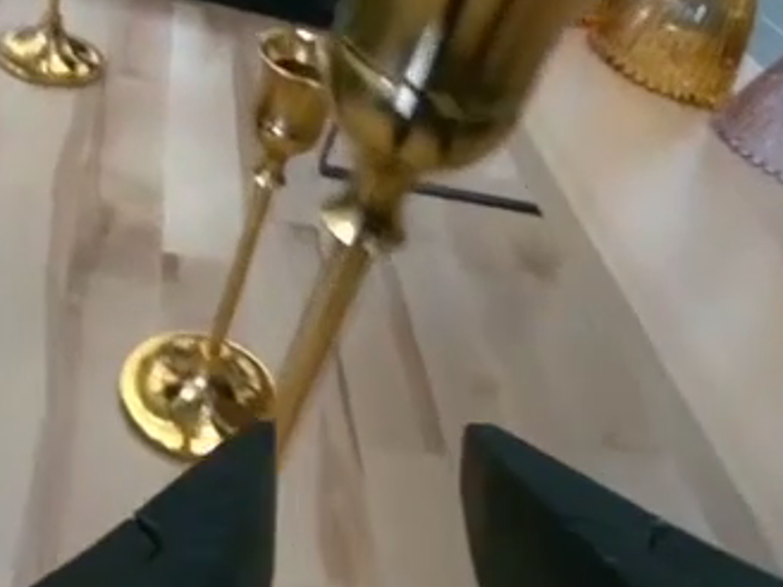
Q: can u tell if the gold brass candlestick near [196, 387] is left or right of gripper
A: Easy: left.
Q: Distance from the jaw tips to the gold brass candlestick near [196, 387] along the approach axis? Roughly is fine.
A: Around 20 cm to go.
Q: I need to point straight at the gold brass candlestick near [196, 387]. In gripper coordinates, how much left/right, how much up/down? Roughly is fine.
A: Go 5 cm to the left and 8 cm down.
